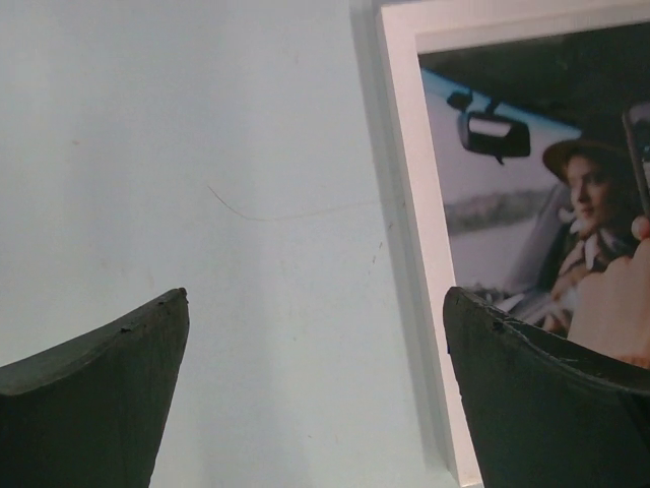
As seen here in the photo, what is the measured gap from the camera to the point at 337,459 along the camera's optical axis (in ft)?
1.032

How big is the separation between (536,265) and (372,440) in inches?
6.88

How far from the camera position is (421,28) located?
0.306 metres

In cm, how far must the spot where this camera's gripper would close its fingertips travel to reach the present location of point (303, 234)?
16.1

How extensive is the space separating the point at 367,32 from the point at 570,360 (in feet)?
0.923

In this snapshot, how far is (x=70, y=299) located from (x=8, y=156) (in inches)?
4.12

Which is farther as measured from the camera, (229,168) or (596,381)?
(229,168)

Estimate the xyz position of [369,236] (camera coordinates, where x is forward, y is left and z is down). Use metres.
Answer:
(0.312, -0.031, -0.005)

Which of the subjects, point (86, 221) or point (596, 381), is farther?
point (86, 221)

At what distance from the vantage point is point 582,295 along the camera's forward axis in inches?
12.74

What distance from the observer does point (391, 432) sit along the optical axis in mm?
318

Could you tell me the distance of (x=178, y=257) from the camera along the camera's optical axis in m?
0.300

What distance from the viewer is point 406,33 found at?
30.5 centimetres

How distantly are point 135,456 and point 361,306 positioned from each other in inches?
8.64

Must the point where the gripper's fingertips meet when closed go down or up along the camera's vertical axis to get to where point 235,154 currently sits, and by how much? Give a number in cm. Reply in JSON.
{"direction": "up", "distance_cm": 8.1}

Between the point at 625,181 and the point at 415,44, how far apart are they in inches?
7.28

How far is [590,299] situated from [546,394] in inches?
11.32

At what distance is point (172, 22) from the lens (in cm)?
29.5

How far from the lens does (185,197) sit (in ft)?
0.983

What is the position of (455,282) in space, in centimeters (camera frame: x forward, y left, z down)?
(31.6, -9.4, 2.7)

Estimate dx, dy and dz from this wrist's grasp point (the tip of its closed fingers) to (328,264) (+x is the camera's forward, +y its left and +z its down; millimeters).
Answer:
(161, -6, -5)

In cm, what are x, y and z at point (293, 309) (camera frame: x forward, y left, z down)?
(30.9, 2.3, 4.6)

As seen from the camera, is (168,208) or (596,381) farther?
(168,208)

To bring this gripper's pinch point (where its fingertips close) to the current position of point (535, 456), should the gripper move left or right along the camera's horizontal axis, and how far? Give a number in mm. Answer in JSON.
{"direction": "right", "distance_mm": 46}

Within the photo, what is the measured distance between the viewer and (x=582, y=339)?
1.066 ft
